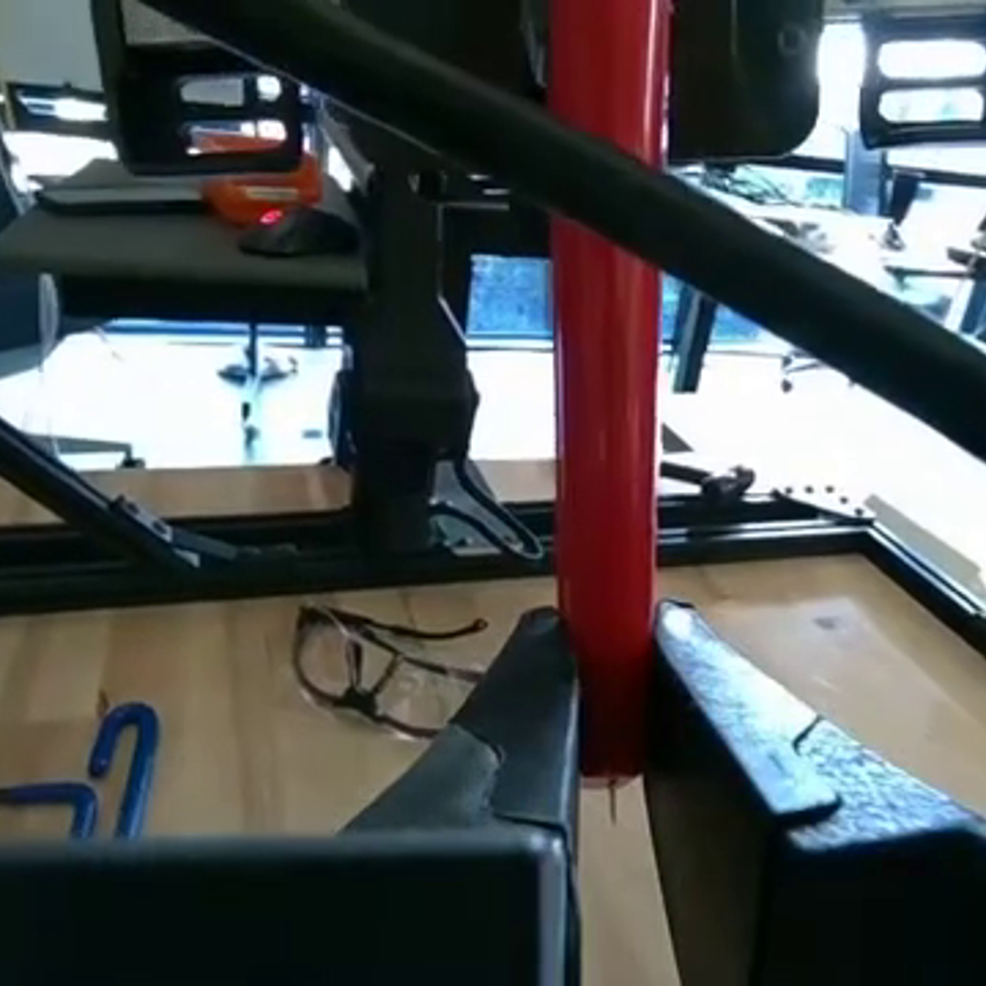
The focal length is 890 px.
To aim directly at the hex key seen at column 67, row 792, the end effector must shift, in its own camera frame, down.
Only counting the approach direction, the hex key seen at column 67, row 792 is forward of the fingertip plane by 22.4 centimetres.
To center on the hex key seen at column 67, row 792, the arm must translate left.
